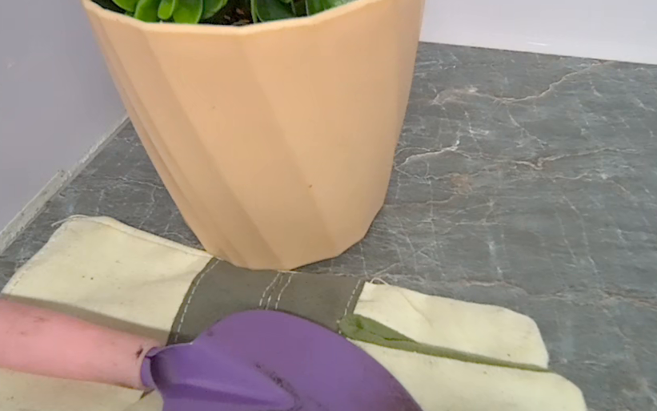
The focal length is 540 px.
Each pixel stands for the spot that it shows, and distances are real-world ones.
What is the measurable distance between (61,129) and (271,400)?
281mm

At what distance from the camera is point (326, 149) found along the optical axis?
0.206 meters

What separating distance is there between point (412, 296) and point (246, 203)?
81 millimetres

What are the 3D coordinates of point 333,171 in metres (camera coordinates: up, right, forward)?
(0.013, 0.002, 0.217)

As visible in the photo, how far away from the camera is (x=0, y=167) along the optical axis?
334mm

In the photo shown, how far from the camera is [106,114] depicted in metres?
0.416

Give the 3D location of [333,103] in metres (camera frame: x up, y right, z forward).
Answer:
(0.033, 0.002, 0.193)

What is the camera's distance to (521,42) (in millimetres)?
419

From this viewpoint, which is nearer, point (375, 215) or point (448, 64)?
point (375, 215)

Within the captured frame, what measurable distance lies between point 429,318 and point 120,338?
0.122 m

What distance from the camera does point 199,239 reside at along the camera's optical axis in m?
0.257

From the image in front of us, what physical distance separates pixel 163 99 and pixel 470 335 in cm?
14.4

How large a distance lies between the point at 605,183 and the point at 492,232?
7.5cm

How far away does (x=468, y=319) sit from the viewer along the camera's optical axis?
22.2 centimetres

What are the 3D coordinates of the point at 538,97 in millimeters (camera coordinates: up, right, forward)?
(66, 138, 360)

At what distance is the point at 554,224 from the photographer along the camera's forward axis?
27.5 centimetres

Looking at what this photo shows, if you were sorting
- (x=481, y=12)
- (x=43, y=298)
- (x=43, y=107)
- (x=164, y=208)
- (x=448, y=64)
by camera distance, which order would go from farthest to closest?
(x=481, y=12)
(x=448, y=64)
(x=43, y=107)
(x=164, y=208)
(x=43, y=298)

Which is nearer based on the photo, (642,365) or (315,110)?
(315,110)

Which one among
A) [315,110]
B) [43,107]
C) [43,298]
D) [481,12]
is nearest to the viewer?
[315,110]

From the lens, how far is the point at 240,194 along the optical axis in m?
0.215

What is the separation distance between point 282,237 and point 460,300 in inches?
3.32

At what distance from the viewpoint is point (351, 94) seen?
0.195 metres

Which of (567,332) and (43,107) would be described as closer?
(567,332)
